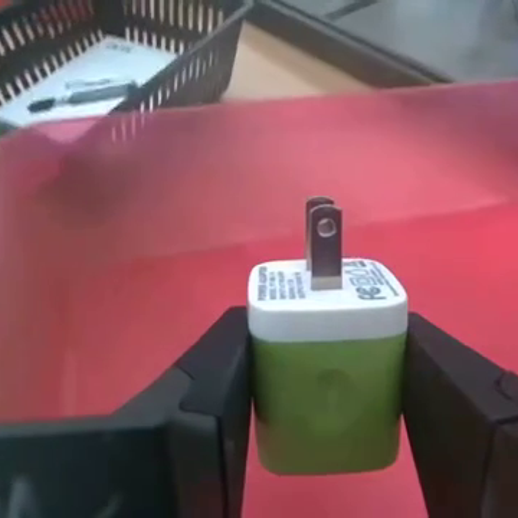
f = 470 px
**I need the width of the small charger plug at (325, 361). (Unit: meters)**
Around 0.030 m

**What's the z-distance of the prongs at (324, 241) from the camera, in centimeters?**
Around 9.6 cm

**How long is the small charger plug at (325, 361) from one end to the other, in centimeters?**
Around 5.6 cm

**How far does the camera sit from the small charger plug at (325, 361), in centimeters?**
Around 9.0 cm

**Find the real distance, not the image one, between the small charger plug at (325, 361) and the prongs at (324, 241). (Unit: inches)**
Around 0.9 in

